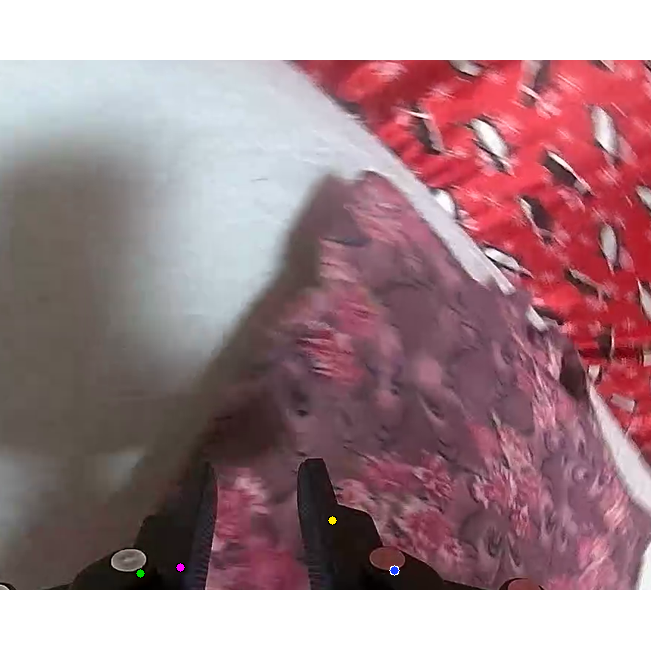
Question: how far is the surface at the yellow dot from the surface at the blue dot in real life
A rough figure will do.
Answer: About 2 cm.

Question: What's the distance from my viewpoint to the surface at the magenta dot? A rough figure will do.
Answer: Estimated at 7 cm.

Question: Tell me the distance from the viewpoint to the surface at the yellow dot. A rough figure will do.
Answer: Around 9 cm.

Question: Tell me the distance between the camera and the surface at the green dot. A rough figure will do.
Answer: Around 7 cm.

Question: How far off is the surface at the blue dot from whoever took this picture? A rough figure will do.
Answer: Around 7 cm.

